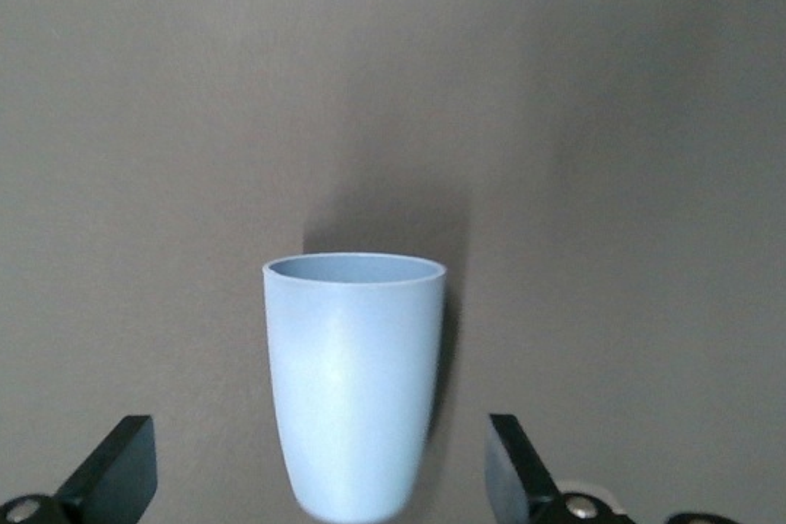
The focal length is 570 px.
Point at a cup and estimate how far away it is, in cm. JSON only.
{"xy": [353, 320], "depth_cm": 20.5}
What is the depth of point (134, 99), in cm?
28.5
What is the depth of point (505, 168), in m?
0.275
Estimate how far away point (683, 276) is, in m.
0.270
